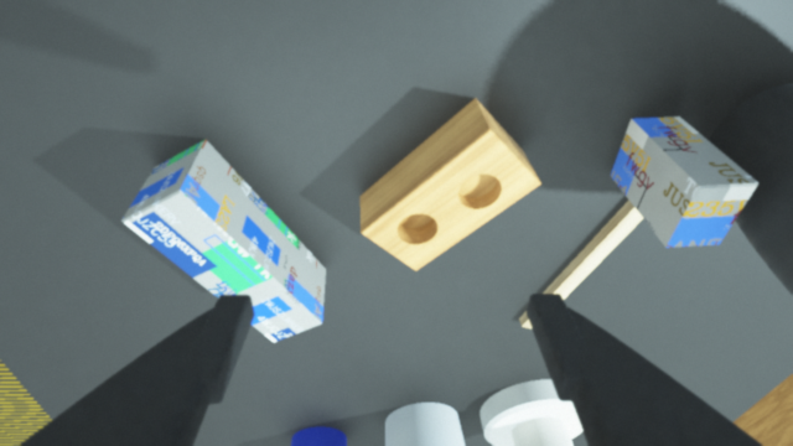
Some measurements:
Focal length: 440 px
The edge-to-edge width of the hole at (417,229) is 1.9 centimeters.
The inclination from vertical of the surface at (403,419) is 4°.
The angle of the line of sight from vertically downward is 41°.
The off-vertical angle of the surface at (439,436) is 4°.
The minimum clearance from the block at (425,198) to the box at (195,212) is 4.4 centimeters.
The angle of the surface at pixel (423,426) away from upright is 4°.
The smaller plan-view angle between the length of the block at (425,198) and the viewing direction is 51°.
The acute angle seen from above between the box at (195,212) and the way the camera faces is 22°.
